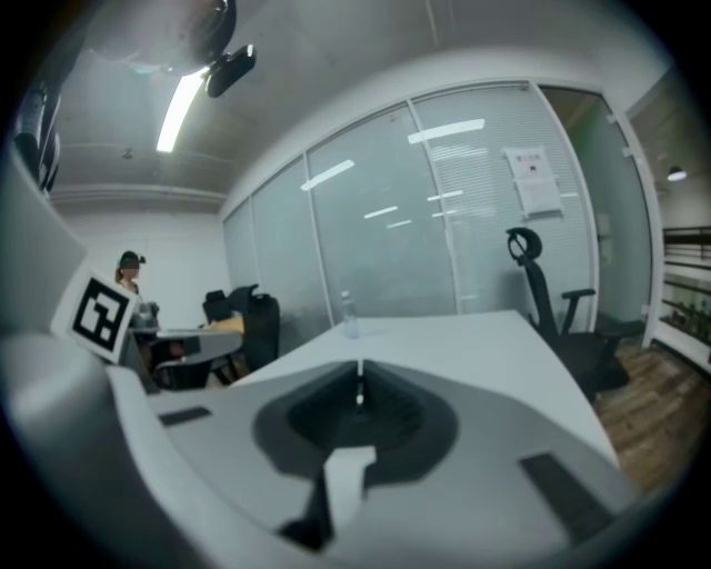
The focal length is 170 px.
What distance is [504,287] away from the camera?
0.888 metres

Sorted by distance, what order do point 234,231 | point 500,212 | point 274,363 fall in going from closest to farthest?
point 274,363 < point 500,212 < point 234,231

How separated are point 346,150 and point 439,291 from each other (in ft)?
4.669

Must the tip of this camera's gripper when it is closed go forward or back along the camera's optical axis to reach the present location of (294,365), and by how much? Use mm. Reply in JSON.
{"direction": "forward", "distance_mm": 498}

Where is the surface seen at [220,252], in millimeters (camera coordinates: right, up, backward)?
(-2556, 529, -2508)

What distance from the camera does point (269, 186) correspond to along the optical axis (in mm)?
1765

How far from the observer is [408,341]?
65.4cm

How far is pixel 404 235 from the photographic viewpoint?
1152 mm

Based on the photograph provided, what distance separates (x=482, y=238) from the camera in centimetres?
91.8

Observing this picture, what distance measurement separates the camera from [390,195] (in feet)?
3.782

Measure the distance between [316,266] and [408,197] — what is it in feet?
3.326

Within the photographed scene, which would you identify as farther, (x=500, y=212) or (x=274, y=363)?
(x=500, y=212)

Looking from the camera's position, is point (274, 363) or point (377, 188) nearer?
point (274, 363)

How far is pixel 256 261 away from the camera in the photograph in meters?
2.066

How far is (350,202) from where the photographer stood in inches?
51.72

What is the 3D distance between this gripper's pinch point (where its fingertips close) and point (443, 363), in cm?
48.0

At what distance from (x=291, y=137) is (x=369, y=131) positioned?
1.072 metres

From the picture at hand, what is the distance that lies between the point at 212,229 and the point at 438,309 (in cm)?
371.0

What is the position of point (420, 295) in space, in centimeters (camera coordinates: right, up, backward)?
(43.8, -9.7, -116.3)

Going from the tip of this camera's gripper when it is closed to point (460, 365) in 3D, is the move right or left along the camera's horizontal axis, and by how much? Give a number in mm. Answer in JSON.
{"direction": "right", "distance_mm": 308}

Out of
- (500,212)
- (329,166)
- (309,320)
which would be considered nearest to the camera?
(500,212)

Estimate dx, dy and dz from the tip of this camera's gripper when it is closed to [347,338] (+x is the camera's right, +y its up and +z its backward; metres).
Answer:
(-0.057, -0.231, -0.700)

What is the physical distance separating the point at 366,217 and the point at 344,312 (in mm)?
828

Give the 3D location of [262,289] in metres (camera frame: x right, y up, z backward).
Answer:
(-1.321, -0.107, -2.074)

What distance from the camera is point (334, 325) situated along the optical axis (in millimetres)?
1575

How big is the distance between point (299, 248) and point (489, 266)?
5.422ft
